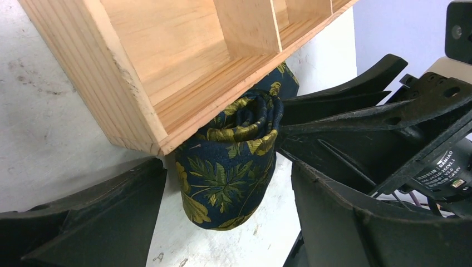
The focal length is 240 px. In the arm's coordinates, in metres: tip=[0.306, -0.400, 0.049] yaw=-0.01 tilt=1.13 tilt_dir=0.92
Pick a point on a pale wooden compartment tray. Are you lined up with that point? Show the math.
Pale wooden compartment tray: pixel (161, 58)
Spot straight below the gripper: (226, 163)
Offset right in the picture ≈ -0.025 m
Offset up in the picture ≈ 0.064 m
Picture right, in the arm's axes = (cos(yaw), sin(yaw)) = (cos(-0.01), sin(-0.01)) = (1.000, -0.010)
Picture up, in the arm's axes = (-sin(yaw), cos(yaw)) = (0.010, 1.000)
Move = offset right × picture right + offset up × picture up = -0.025 × (1.000, -0.010) + 0.064 × (0.010, 1.000) = (-0.024, 0.064) m
Goal = tip + move = (0.306, -0.400) + (-0.024, 0.064) = (0.282, -0.336) m
Distance to move = √((-0.024)² + 0.064²) = 0.068 m
Lined up (within 0.02 m)? 0.068 ≥ 0.02, so no
